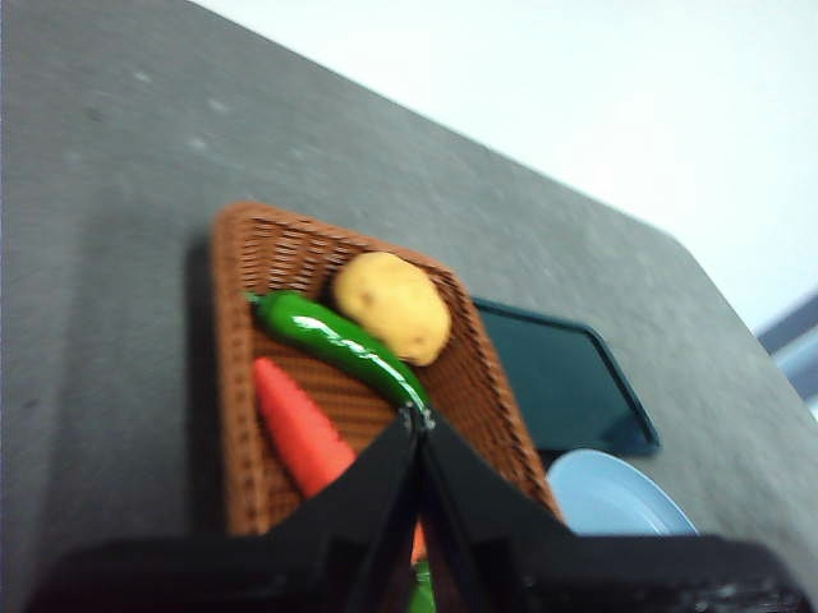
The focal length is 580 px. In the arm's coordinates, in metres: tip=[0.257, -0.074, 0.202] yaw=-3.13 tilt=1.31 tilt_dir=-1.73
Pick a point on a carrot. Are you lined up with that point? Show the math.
Carrot: at (300, 438)
Where the gripper would land, going straight down: below the image
Error right in the image: about 0.024 m
Error up in the image: about 0.116 m
Image right, in the arm's axes = (cos(yaw), sin(yaw)) = (cos(-3.13), sin(-3.13)) = (-1.000, -0.012)
Image up, in the arm's axes = (-sin(yaw), cos(yaw)) = (0.012, -1.000)
Move = error right * image right + error up * image up = 0.024 * (-1.000, -0.012) + 0.116 * (0.012, -1.000) = (-0.023, -0.116) m
New position = tip + move = (0.257, -0.074) + (-0.023, -0.116) = (0.234, -0.190) m
Length of the move = sqrt((-0.023)^2 + (-0.116)^2) = 0.118 m
Lined up (within 0.02 m)? 0.118 >= 0.02, so no
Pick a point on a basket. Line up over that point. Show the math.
Basket: at (240, 385)
Where the gripper would land, going straight down: below the image
Error right in the image: about -0.019 m
Error up in the image: about 0.109 m
Image right, in the arm's axes = (cos(yaw), sin(yaw)) = (cos(-3.13), sin(-3.13)) = (-1.000, -0.012)
Image up, in the arm's axes = (-sin(yaw), cos(yaw)) = (0.012, -1.000)
Move = error right * image right + error up * image up = -0.019 * (-1.000, -0.012) + 0.109 * (0.012, -1.000) = (0.020, -0.109) m
New position = tip + move = (0.257, -0.074) + (0.020, -0.109) = (0.277, -0.183) m
Length of the move = sqrt(0.020^2 + (-0.109)^2) = 0.111 m
Already lined up (within 0.02 m)? 0.111 >= 0.02, so no
